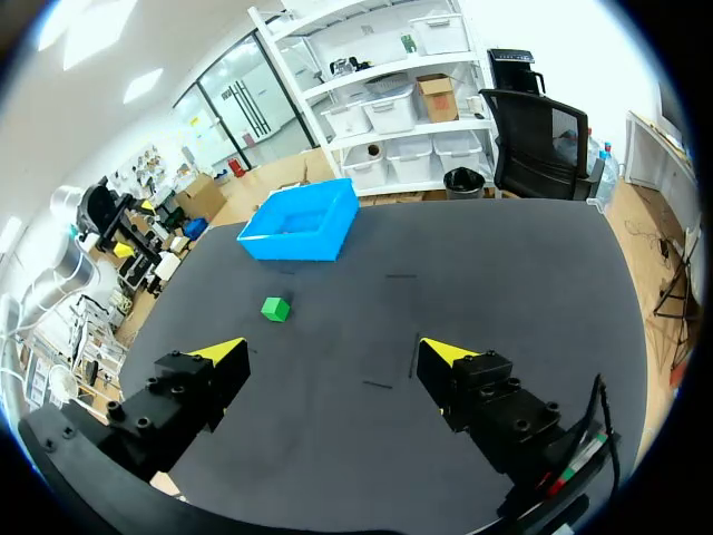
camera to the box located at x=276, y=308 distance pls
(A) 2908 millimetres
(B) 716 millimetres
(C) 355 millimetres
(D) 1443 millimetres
C
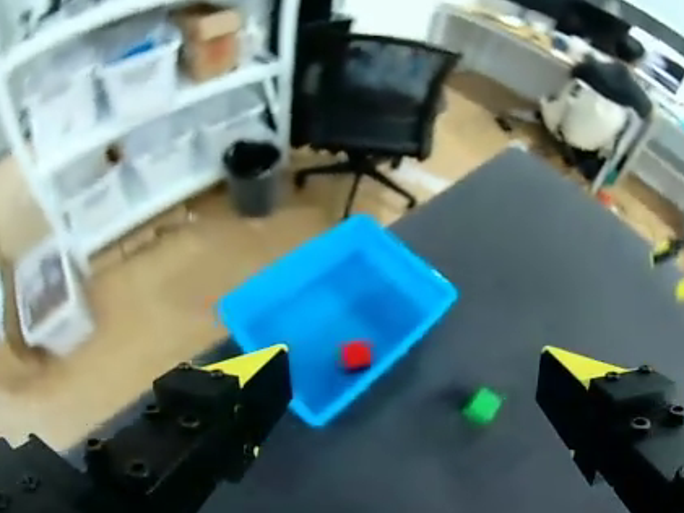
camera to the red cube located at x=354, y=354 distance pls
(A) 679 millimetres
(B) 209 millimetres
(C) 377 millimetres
C
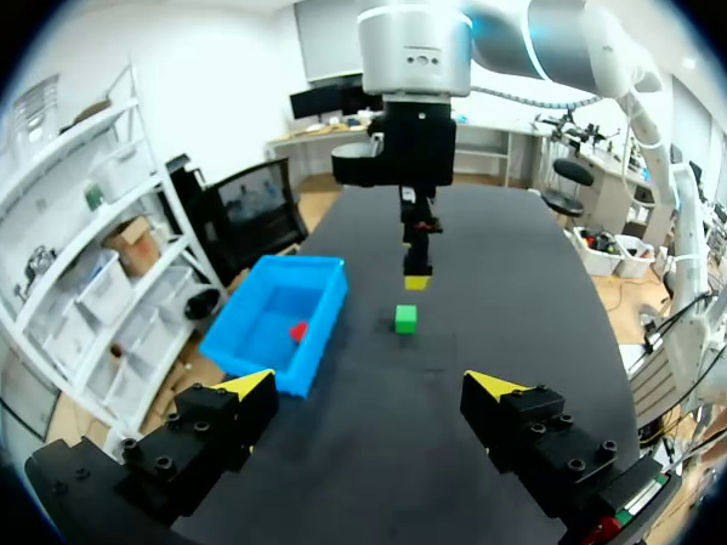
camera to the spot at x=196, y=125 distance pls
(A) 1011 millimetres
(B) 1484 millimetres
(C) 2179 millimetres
B
